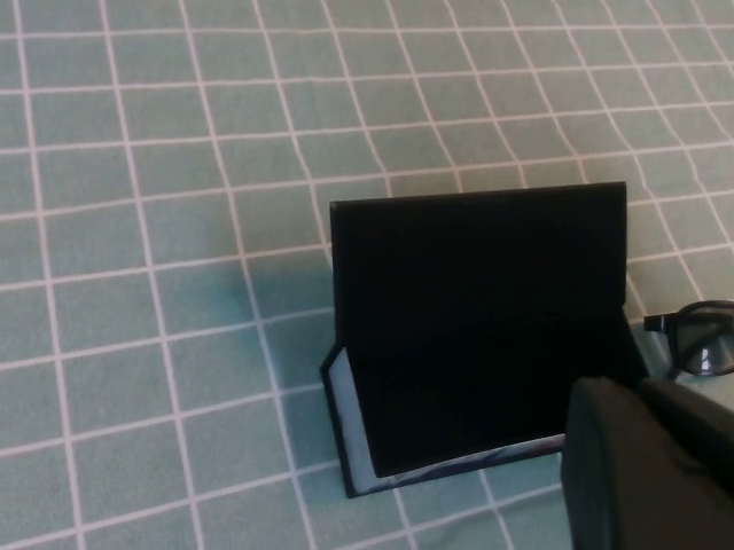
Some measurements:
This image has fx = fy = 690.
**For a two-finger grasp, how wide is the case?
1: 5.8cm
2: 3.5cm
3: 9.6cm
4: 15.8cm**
4

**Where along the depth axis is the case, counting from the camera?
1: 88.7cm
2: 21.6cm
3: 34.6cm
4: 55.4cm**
3

